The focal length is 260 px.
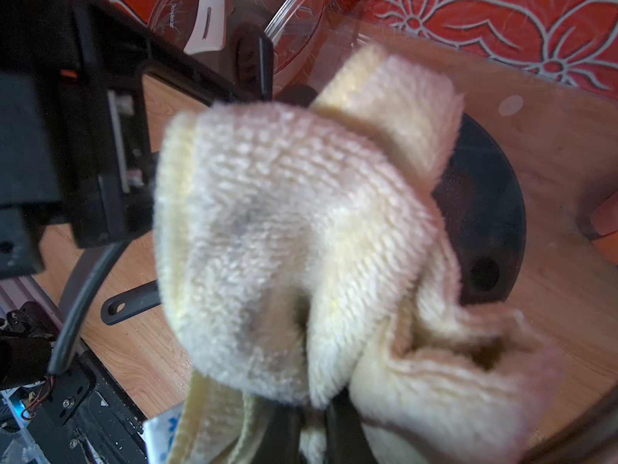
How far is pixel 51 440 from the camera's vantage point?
387 mm

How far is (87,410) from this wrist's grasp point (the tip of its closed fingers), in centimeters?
48.4

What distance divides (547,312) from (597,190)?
0.171 m

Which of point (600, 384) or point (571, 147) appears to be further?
point (571, 147)

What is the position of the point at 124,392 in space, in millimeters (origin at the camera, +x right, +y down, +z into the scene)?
(-273, 222, 395)

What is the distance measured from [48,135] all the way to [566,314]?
460 mm

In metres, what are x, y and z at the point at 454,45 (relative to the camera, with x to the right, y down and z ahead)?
(0.258, -0.308, 0.447)

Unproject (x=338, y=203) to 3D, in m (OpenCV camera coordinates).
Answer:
(0.006, -0.006, 0.056)

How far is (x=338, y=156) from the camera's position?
2.05 inches

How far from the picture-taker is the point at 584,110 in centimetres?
36.6

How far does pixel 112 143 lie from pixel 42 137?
0.013 m

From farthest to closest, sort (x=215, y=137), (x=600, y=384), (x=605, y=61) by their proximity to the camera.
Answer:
(x=605, y=61) → (x=600, y=384) → (x=215, y=137)

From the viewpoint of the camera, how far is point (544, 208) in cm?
34.2

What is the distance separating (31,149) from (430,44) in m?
0.563

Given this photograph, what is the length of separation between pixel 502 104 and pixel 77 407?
771 millimetres

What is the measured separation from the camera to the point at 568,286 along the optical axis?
1.032 ft

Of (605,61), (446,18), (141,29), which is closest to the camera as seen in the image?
(141,29)

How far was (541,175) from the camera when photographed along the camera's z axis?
35.4 cm

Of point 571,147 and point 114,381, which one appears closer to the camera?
point 571,147

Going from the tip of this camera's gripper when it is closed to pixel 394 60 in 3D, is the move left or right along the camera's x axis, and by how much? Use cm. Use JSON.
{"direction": "right", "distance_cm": 1.7}

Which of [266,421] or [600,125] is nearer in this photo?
[266,421]

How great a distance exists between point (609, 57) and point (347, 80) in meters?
0.530

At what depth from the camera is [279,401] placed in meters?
0.073

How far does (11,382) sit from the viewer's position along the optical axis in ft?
1.215

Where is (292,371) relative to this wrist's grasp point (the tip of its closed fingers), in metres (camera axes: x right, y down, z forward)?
(-0.007, -0.013, -0.024)

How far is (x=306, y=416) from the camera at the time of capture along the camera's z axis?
0.069m

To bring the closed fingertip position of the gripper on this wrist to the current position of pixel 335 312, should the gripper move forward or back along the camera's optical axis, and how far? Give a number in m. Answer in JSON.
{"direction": "back", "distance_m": 0.032}
